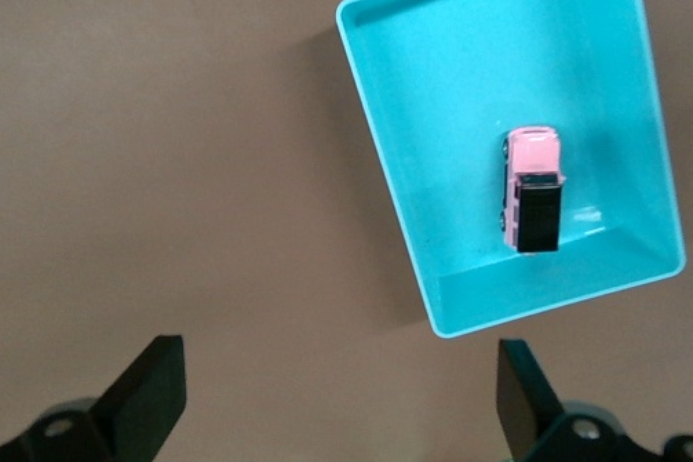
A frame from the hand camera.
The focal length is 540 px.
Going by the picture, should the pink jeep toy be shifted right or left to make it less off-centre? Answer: left
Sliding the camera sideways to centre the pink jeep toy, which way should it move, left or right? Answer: right
